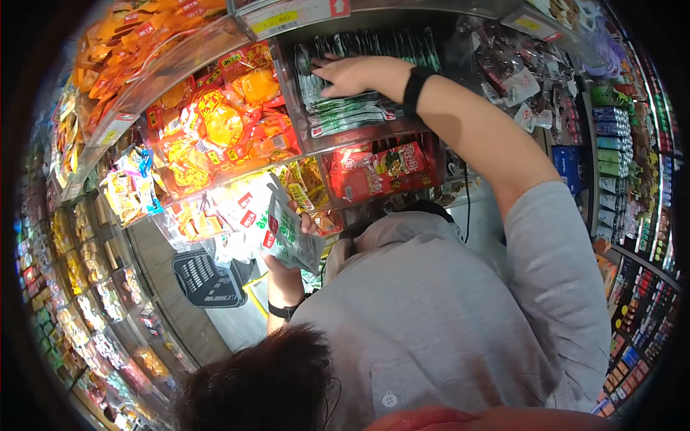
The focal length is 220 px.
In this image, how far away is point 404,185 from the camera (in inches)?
22.46

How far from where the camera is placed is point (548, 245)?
0.144m

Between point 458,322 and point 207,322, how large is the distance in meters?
2.302

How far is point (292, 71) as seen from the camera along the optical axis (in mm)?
341

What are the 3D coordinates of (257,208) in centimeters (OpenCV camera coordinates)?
(-11.9, -1.5, 25.9)

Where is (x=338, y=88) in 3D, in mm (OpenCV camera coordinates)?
(-21, -202, 295)

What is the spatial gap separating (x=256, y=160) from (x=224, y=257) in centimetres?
65.9

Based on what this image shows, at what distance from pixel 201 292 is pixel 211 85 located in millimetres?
1398

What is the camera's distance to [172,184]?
1.133ft

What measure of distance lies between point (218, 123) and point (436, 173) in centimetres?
52.6

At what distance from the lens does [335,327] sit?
0.697ft

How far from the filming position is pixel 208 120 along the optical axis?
0.265m

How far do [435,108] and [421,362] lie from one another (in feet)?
0.843

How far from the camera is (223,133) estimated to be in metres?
0.285

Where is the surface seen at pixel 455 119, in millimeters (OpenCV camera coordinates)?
(113, -111, 206)

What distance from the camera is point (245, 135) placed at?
30.5 cm

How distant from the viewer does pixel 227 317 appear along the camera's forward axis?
1.508 metres

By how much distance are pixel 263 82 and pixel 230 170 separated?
0.496ft
